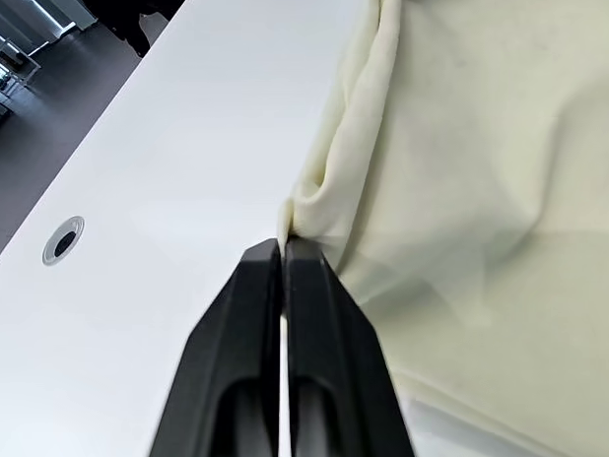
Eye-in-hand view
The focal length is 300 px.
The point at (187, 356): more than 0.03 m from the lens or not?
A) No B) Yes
B
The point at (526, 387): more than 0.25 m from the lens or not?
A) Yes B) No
B
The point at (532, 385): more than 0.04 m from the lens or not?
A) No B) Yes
B
